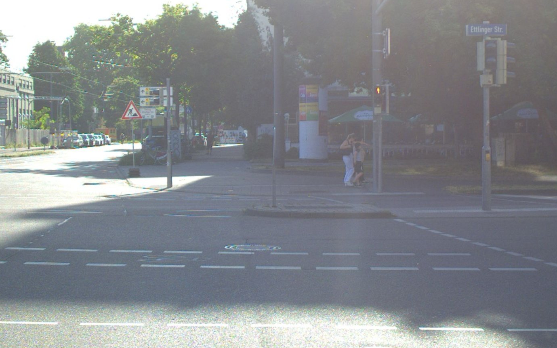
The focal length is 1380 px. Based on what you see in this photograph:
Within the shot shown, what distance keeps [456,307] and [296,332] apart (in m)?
2.56

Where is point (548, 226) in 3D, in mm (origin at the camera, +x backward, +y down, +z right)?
(-22699, 847, 4421)

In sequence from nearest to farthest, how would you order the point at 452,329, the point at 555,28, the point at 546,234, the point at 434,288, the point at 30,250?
the point at 452,329 → the point at 434,288 → the point at 30,250 → the point at 546,234 → the point at 555,28

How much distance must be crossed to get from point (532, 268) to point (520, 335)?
17.8 ft

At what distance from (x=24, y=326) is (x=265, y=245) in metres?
8.46

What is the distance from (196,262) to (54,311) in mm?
4775

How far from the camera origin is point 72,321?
11660 mm

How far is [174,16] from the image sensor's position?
260 ft

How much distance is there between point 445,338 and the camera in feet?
36.5

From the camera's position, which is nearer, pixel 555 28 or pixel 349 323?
pixel 349 323

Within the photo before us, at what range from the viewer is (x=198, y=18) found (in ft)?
250

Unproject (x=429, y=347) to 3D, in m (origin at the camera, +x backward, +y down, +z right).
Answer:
(-10.58, 1.32, 1.15)

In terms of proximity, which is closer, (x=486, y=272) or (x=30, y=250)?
(x=486, y=272)

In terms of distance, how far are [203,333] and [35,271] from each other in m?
4.99

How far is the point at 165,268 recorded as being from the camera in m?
16.4

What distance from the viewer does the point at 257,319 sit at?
11880 millimetres

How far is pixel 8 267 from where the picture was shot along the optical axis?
1587 cm

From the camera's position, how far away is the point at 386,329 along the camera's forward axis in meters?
11.6

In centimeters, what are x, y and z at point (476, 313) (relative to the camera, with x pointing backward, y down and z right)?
(-1272, 127, 181)

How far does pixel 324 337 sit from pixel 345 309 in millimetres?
1911

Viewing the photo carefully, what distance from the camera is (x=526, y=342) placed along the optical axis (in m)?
10.9

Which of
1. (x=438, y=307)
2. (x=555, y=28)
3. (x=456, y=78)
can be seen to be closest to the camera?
(x=438, y=307)

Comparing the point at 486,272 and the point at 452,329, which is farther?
the point at 486,272
